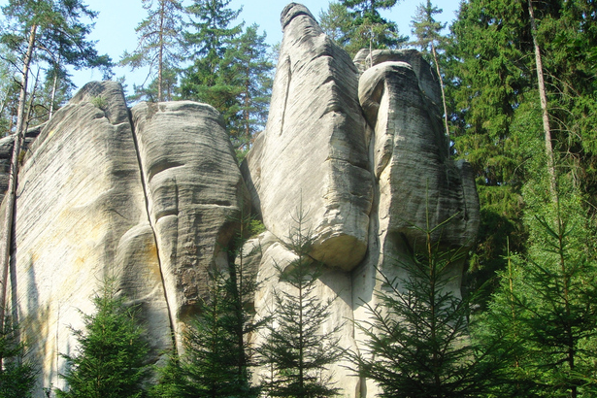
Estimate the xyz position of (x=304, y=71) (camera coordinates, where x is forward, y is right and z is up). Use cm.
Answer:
(1683, 17, 379)

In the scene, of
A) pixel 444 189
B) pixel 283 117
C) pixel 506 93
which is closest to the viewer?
pixel 444 189

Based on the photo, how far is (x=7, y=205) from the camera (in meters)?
17.8

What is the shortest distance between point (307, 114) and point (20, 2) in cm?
1224

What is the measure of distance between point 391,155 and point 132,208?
756cm

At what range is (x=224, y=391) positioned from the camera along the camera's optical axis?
31.0 feet

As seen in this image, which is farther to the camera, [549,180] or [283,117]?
[283,117]

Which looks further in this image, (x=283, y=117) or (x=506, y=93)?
(x=506, y=93)

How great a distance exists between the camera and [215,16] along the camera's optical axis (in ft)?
111

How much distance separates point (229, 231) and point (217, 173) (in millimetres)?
2004

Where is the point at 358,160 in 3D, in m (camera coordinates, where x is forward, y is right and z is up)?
(14.53, 1.53, 0.98)

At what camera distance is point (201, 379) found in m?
9.76

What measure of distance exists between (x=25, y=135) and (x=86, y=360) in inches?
536

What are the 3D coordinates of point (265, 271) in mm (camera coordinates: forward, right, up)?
(14583, -858, -1876)

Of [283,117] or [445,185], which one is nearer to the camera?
[445,185]

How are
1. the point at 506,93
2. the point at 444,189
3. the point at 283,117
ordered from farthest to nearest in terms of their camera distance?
1. the point at 506,93
2. the point at 283,117
3. the point at 444,189

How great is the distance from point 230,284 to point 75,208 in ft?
26.5

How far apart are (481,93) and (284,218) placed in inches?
455

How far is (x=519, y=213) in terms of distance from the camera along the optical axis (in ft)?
67.2

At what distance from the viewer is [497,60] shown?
69.7ft

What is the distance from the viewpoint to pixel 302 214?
14.1 m

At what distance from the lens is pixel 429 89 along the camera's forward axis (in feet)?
63.7

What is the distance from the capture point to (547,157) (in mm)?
15733
